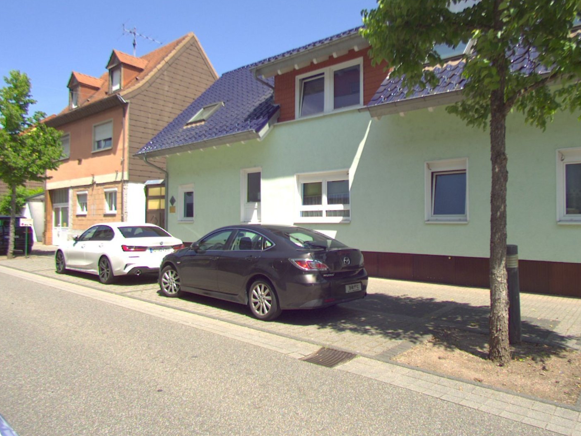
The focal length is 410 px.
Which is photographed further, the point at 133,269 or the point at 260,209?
the point at 260,209

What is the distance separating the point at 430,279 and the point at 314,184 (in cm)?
443

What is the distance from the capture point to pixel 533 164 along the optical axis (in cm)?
808

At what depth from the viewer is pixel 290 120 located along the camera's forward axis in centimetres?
1265

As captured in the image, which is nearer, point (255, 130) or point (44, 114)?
point (255, 130)

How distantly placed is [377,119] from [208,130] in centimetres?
669

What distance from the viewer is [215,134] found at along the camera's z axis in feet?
44.9

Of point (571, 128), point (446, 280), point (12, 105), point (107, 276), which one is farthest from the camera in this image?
point (12, 105)

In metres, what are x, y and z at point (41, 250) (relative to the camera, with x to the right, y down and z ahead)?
(-12.80, 1.62, 21.92)

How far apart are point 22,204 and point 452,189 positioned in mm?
28538

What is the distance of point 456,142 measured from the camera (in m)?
9.11

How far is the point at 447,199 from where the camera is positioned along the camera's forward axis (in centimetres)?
949

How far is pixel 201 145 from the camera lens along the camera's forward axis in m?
14.1

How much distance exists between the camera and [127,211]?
19.2m

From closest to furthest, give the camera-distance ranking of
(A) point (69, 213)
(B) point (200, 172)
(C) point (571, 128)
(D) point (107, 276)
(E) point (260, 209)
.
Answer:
(C) point (571, 128) → (D) point (107, 276) → (E) point (260, 209) → (B) point (200, 172) → (A) point (69, 213)

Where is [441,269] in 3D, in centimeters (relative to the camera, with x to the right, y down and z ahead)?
(349, 115, 936)

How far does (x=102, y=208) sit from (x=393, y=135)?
15861 mm

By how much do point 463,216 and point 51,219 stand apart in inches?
964

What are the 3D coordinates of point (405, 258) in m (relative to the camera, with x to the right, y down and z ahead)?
(2.81, 0.94, 9.95)

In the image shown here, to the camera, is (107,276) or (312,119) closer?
(107,276)

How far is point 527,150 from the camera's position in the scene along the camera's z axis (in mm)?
8117

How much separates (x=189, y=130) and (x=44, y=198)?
14.8 metres

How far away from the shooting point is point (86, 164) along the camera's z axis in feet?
71.5
